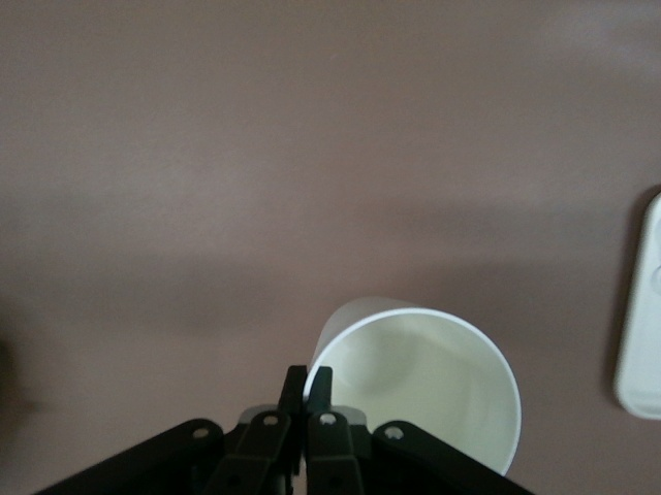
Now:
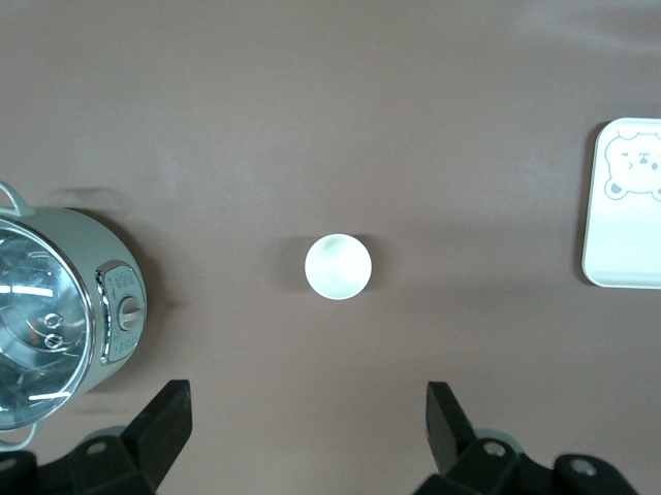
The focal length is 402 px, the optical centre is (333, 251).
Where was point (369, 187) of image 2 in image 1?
[318, 257]
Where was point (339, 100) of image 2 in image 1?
[280, 131]
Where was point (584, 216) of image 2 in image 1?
[621, 314]
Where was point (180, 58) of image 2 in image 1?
[47, 53]
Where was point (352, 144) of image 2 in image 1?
[297, 196]
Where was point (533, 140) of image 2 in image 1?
[557, 205]
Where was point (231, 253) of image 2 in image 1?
[118, 339]
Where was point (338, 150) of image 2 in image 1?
[276, 202]
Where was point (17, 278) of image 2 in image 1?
out of view
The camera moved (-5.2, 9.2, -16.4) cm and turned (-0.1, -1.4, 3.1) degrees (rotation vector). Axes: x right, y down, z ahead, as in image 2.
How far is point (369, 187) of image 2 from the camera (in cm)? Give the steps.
Match in image 1: (318, 257)
Lens distortion: small
With the camera's turn undone = (318, 257) rotated by (0.1, 1.4, -3.1) degrees = (328, 257)
Shift in y = 257 - 187 = 70 px
Pixels from centre = 257 - 251 = 6 px
Depth = (focal length * move down - pixels from centre * move ahead) / shift = (402 * 9.2 - 6 * (-16.4)) / 70 = (3698.4 - (-98.4)) / 70 = 3796.8 / 70 = 54.2 cm
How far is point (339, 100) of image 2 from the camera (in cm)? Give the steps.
Match in image 1: (280, 131)
Lens distortion: small
With the camera's turn undone = (280, 131) rotated by (0.1, 1.4, -3.1) degrees = (284, 133)
Shift in x = 284 - 339 = -55 px
Pixels from centre = 284 - 333 = -49 px
Depth = (focal length * move right - pixels from centre * move ahead) / shift = (402 * (-5.2) - (-49) * (-16.4)) / (-55) = (-2090.4 - 803.6) / (-55) = -2894 / (-55) = 52.6 cm
